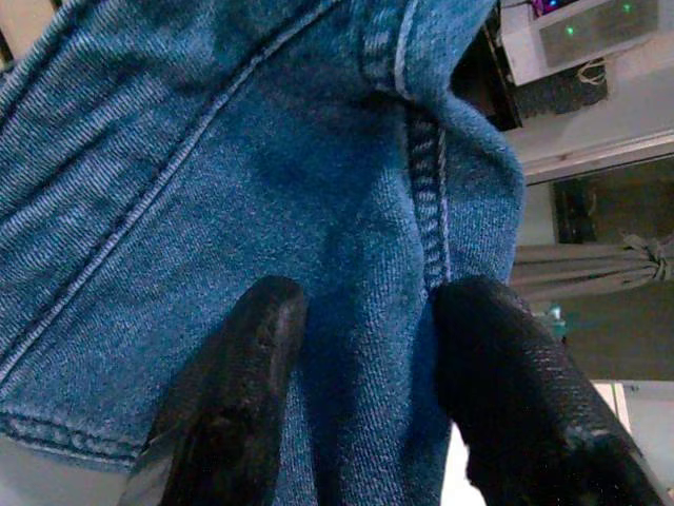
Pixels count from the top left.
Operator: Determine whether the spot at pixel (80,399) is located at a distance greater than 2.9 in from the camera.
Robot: Yes
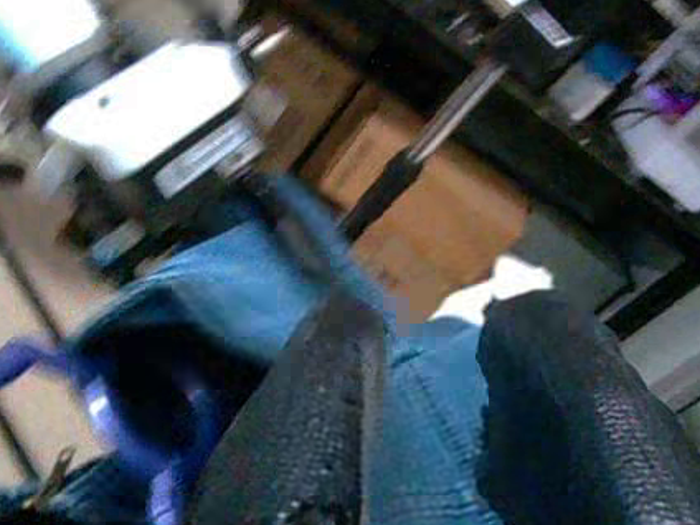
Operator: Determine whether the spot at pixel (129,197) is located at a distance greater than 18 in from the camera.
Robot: No
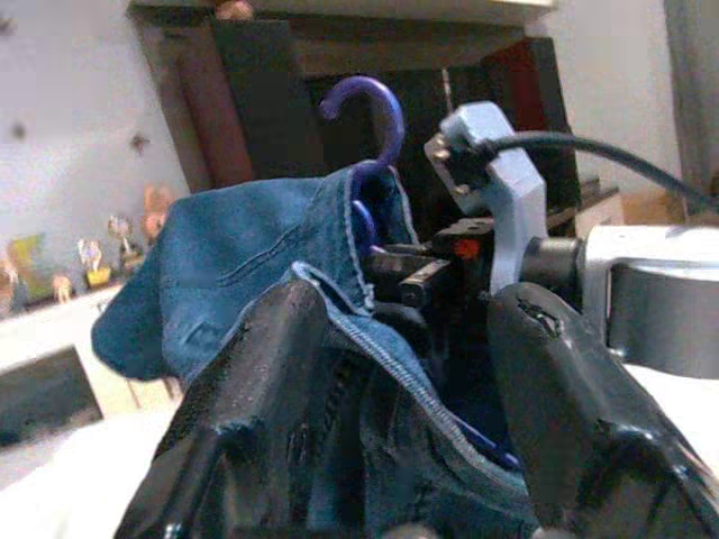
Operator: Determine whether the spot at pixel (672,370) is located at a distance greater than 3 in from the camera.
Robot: Yes
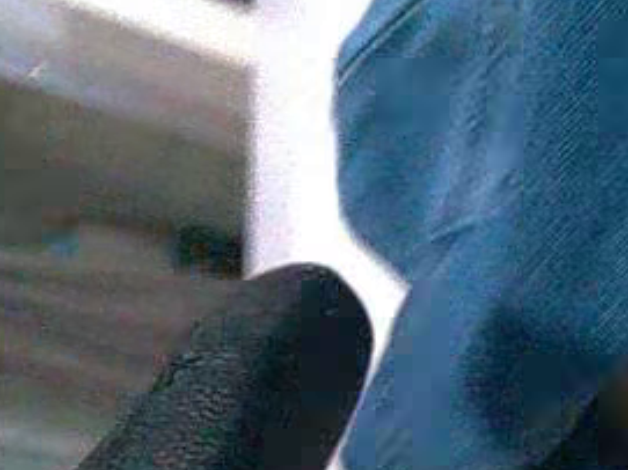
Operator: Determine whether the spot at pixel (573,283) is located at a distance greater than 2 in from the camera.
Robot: Yes
